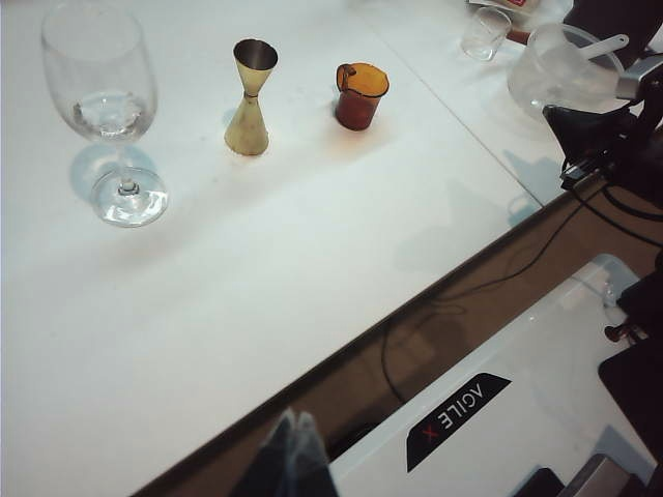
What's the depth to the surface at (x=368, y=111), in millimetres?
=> 597 mm.
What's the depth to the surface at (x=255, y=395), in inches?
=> 17.0 in.
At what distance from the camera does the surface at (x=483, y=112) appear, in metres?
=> 0.696 m.
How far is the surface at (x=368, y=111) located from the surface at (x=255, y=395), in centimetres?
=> 36.8 cm.
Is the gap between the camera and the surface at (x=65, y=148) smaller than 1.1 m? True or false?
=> True.
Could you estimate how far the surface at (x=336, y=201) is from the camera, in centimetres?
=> 55.9 cm.
